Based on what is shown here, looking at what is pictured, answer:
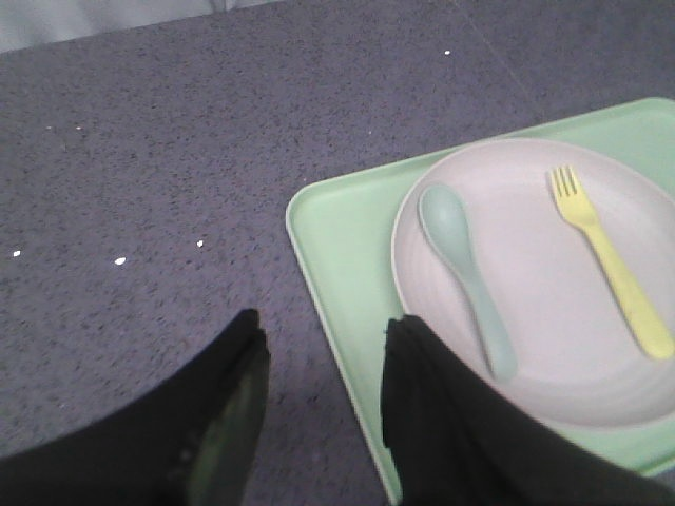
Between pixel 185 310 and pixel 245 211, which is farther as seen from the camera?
pixel 245 211

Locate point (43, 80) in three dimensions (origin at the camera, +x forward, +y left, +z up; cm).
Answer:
(46.6, 26.3, 13.3)

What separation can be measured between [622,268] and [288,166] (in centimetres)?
26.2

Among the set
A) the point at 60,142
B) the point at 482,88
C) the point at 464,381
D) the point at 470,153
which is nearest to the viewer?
the point at 464,381

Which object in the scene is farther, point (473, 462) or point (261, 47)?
point (261, 47)

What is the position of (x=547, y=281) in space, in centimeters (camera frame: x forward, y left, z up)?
(37.1, -14.9, -3.7)

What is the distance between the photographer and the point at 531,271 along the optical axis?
375 mm

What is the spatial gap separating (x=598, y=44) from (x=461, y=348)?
36.6 cm

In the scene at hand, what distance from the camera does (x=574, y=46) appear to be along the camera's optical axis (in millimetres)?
516

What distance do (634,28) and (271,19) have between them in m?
0.37

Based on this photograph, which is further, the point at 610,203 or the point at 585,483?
the point at 610,203

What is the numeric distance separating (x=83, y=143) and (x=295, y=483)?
1.028ft

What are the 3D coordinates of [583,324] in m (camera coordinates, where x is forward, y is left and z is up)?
(0.355, -0.167, -0.064)

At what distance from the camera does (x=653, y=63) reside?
0.51 meters

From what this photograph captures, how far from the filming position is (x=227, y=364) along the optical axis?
90 mm

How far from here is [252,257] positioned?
14.93 inches

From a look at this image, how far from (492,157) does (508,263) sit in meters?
0.09

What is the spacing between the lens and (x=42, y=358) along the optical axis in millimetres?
335

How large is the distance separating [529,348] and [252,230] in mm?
212

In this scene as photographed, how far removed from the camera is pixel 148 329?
0.35m

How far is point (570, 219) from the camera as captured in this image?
396 millimetres

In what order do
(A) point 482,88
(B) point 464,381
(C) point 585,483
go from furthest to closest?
(A) point 482,88
(B) point 464,381
(C) point 585,483

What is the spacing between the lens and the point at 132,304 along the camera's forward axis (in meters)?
0.36
